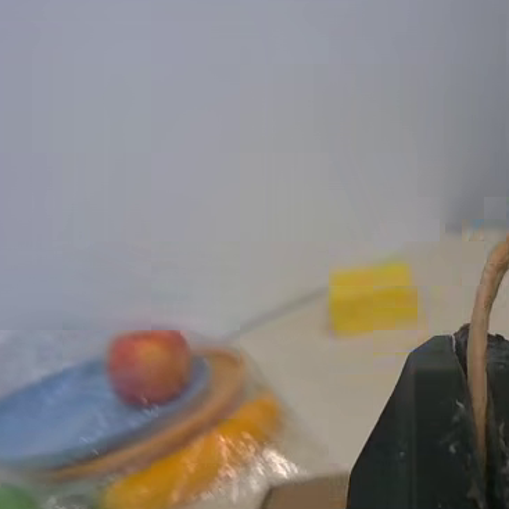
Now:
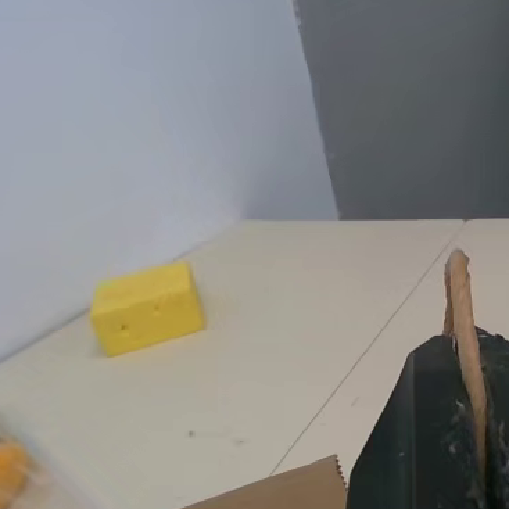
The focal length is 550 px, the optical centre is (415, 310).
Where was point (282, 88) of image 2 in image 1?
[496, 105]
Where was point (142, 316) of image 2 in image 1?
[367, 303]
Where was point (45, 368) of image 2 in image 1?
[286, 338]
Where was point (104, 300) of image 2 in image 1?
[338, 286]
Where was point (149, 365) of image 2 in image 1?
[370, 346]
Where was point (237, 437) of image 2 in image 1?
hidden
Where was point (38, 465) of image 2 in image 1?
[287, 414]
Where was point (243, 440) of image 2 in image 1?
hidden
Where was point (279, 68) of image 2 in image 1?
[495, 87]
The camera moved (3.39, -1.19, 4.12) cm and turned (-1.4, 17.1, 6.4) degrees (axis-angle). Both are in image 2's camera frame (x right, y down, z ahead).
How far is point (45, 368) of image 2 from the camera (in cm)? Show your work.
In image 1: (286, 338)
Lens distortion: too large to triangulate
Depth by eye ~ 54.3 cm
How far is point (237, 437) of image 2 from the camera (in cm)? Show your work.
In image 1: hidden, so can't triangulate
Depth by eye ~ 40.4 cm
